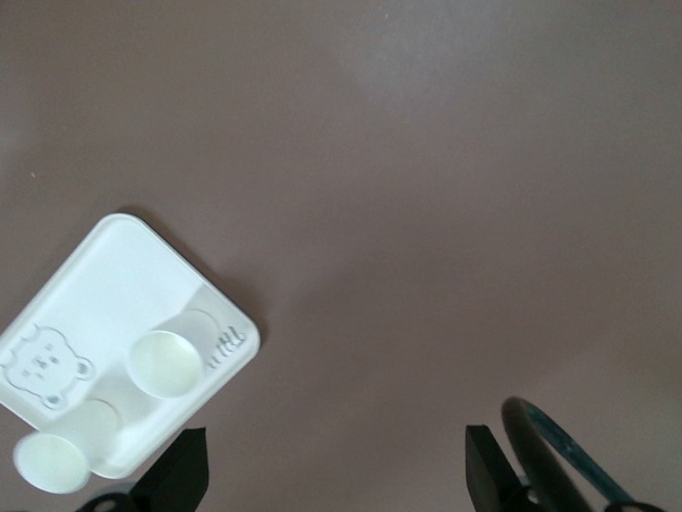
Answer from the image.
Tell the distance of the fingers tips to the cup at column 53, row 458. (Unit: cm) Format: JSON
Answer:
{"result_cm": 45.0}
